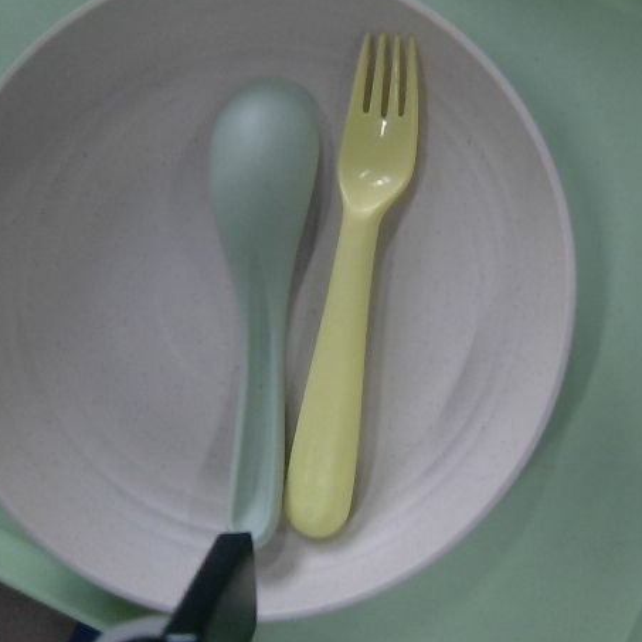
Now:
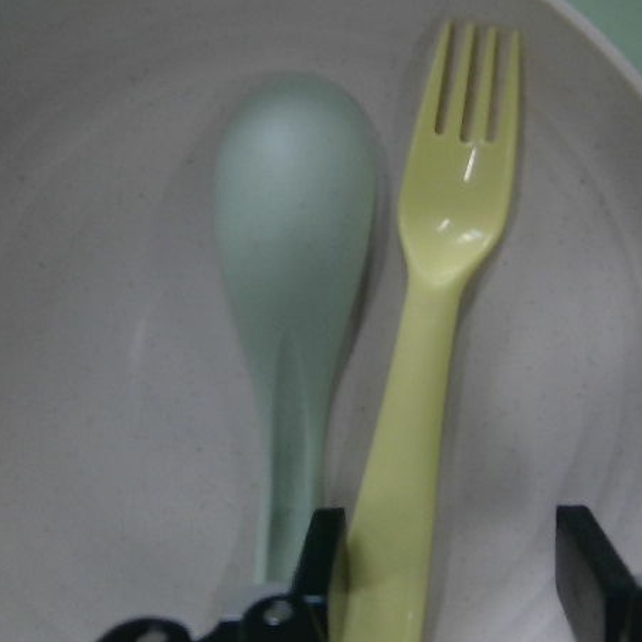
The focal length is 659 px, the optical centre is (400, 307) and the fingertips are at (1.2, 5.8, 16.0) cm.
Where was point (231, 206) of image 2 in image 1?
[220, 166]
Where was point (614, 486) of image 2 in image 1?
[499, 367]
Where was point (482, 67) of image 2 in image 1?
[392, 64]
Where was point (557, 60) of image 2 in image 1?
[440, 55]
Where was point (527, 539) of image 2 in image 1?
[437, 410]
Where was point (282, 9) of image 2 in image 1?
[257, 32]
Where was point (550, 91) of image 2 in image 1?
[440, 79]
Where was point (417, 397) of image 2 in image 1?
[348, 296]
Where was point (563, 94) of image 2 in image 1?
[448, 79]
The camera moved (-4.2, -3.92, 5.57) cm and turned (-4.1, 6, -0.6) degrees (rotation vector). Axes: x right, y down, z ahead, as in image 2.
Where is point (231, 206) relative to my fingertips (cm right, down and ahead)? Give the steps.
Same point in image 1: (220, 166)
Lens distortion: small
Without the rotation = (220, 166) rotated by (4.1, -6, 0.6) degrees = (141, 107)
Parallax in y = 107 - 206 = -99 px
Pixels from centre = 107 - 307 = -200 px
Depth = (focal length * move down - pixels from centre * move ahead) / parallax = (659 * (-3.92) - (-200) * 5.57) / (-99) = (-2583.28 - (-1114)) / (-99) = -1469.28 / (-99) = 14.8 cm
Right of the camera = (x - centre x) * depth / focal length = (231 - 400) * 14.8 / 659 = -3.8 cm
Down from the camera = (y - centre y) * depth / focal length = (206 - 307) * 14.8 / 659 = -2.3 cm
Offset = (right, down, depth) - fingertips = (-3.8, -2.3, 14.8) - (1.2, 5.8, 16.0) = (-5.0, -8.1, -1.2) cm
Between the fingers? no
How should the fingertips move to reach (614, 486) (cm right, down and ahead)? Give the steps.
Same point in image 1: (499, 367)
Lens distortion: small
Without the rotation = (499, 367) rotated by (4.1, -6, 0.6) degrees = (429, 320)
Parallax in x = 429 - 614 = -185 px
Pixels from centre = 429 - 400 = 29 px
Depth = (focal length * move right - pixels from centre * move ahead) / parallax = (659 * (-4.2) - 29 * 5.57) / (-185) = (-2767.8 - 161.53) / (-185) = -2929.33 / (-185) = 15.8 cm
Right of the camera = (x - centre x) * depth / focal length = (614 - 400) * 15.8 / 659 = 5.1 cm
Down from the camera = (y - centre y) * depth / focal length = (486 - 307) * 15.8 / 659 = 4.3 cm
Offset = (right, down, depth) - fingertips = (5.1, 4.3, 15.8) - (1.2, 5.8, 16.0) = (3.9, -1.5, -0.2) cm
Between the fingers? maybe
